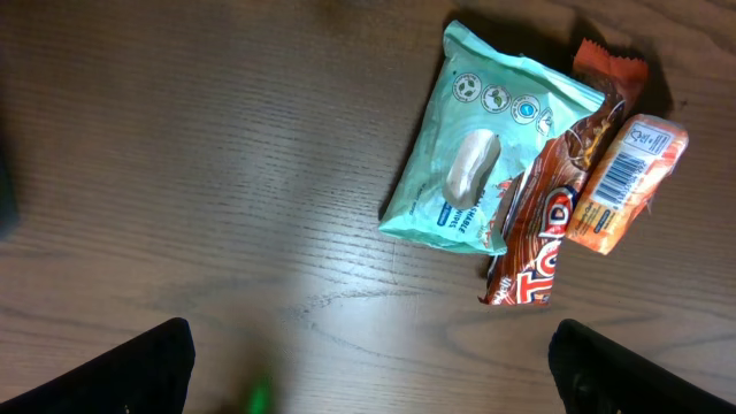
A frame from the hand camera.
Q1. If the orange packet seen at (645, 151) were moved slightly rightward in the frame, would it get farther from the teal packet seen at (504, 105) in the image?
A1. yes

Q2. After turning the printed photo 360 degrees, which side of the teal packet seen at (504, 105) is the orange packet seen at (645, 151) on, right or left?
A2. right

